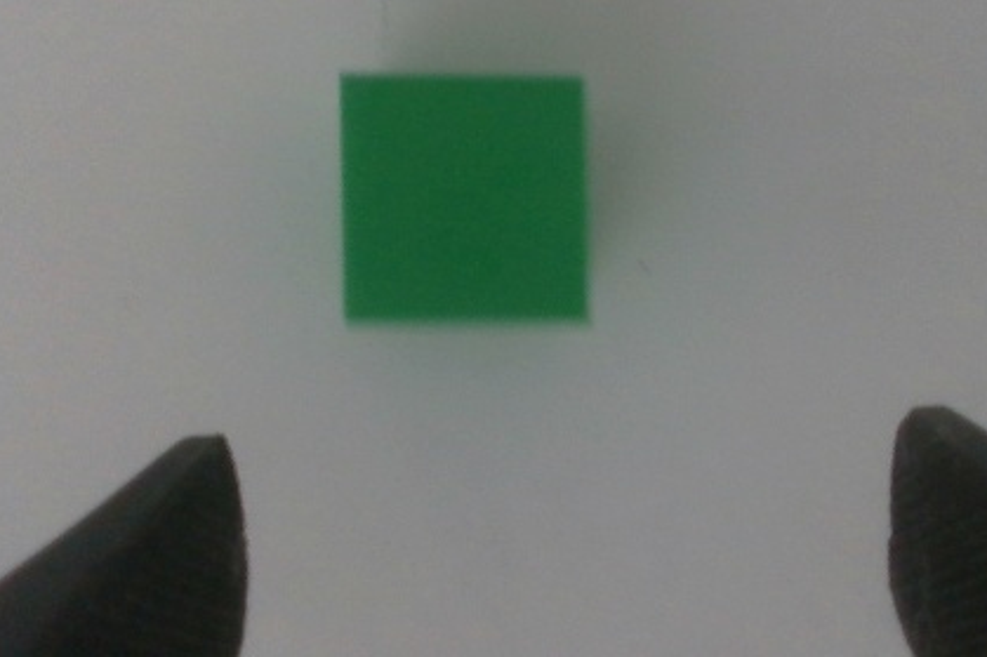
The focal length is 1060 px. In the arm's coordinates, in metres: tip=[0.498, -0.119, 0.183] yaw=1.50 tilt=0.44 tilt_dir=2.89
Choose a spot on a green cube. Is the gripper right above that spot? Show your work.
Green cube: at (465, 206)
Spot straight below the gripper: (522, 381)
Error right in the image ~ -0.012 m
Error up in the image ~ 0.040 m
Image right, in the arm's axes = (cos(yaw), sin(yaw)) = (cos(1.50), sin(1.50)) = (0.071, 0.997)
Image up, in the arm's axes = (-sin(yaw), cos(yaw)) = (-0.997, 0.071)
Move = error right * image right + error up * image up = -0.012 * (0.071, 0.997) + 0.040 * (-0.997, 0.071) = (-0.041, -0.009) m
New position = tip + move = (0.498, -0.119) + (-0.041, -0.009) = (0.457, -0.128) m
Distance to move = sqrt((-0.041)**2 + (-0.009)**2) = 0.042 m
Lined up (within 0.02 m)? 0.042 >= 0.02, so no
